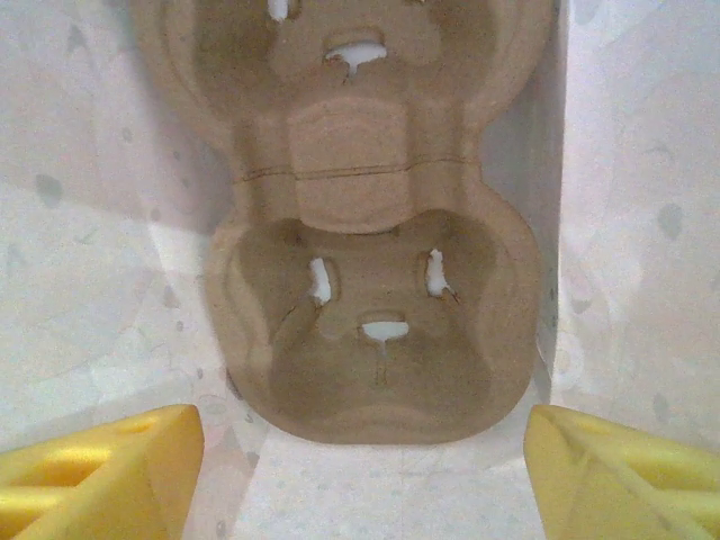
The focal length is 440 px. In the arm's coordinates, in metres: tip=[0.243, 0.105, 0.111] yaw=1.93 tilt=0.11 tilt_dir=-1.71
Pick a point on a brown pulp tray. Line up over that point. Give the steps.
Brown pulp tray: at (377, 326)
Where the gripper would land: (385, 258)
Error right in the image ~ -0.002 m
Error up in the image ~ -0.033 m
Image right, in the arm's axes = (cos(yaw), sin(yaw)) = (cos(1.93), sin(1.93)) = (-0.352, 0.936)
Image up, in the arm's axes = (-sin(yaw), cos(yaw)) = (-0.936, -0.352)
Move = error right * image right + error up * image up = -0.002 * (-0.352, 0.936) + (-0.033) * (-0.936, -0.352) = (0.032, 0.010) m
Goal = tip + move = (0.243, 0.105) + (0.032, 0.010) = (0.275, 0.115) m
Length of the move = sqrt(0.032**2 + 0.010**2) = 0.034 m
Lined up before moving (within 0.02 m)? 0.034 >= 0.02, so no
